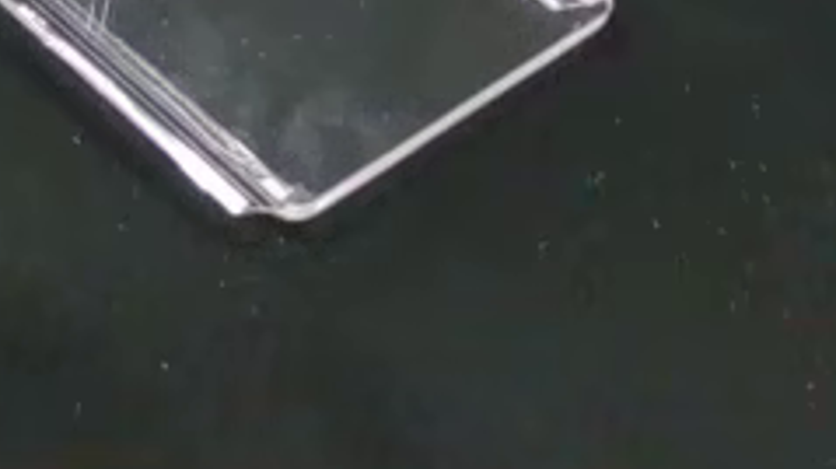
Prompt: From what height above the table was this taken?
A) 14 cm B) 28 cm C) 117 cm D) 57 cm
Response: B) 28 cm

